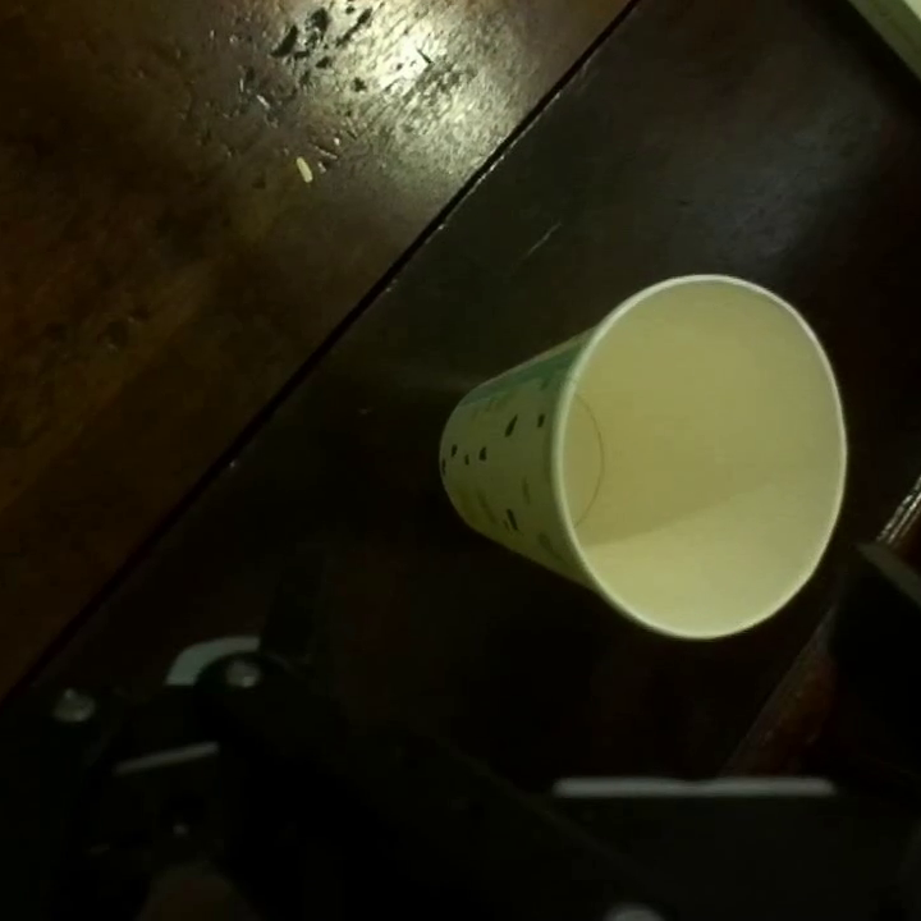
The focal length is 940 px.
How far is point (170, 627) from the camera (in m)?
0.299
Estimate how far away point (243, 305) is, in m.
0.310
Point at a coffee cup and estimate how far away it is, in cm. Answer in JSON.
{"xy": [708, 449], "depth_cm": 28.6}
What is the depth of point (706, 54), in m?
0.367
